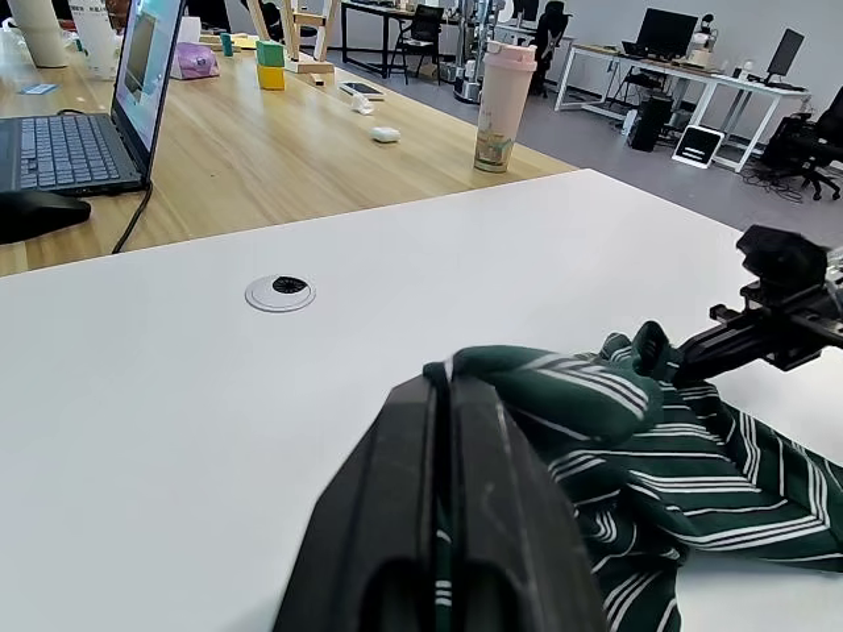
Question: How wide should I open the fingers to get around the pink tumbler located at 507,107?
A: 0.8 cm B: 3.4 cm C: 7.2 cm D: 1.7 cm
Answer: C

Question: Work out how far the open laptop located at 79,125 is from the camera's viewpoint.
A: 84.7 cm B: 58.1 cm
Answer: B

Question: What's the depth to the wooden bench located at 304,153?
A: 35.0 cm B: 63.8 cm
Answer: B

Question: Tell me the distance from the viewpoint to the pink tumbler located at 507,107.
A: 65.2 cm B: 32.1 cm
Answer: A

